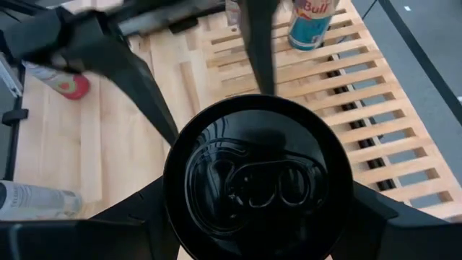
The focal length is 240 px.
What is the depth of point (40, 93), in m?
0.578
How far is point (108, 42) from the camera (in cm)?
13.1
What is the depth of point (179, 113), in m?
0.524
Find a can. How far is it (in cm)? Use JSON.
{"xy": [313, 11], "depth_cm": 28.7}
